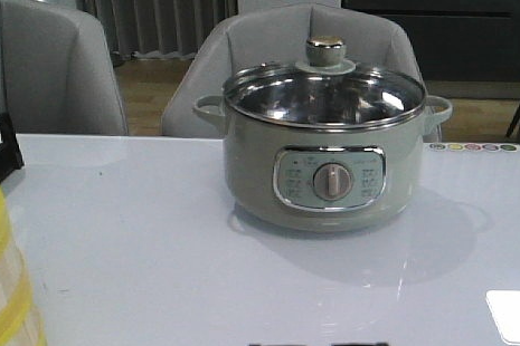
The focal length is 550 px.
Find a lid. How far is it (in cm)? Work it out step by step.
Pixel: (328, 93)
Endpoints: (225, 83), (419, 83)
Apparent size = 419 − 225 = 194 px
True size ≈ 23.4 cm
Distance = focal length × true size / apparent size = 550 × 23.4 / 194 = 66.3 cm
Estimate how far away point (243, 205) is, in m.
0.646
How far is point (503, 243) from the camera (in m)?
0.646
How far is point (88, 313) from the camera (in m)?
0.520
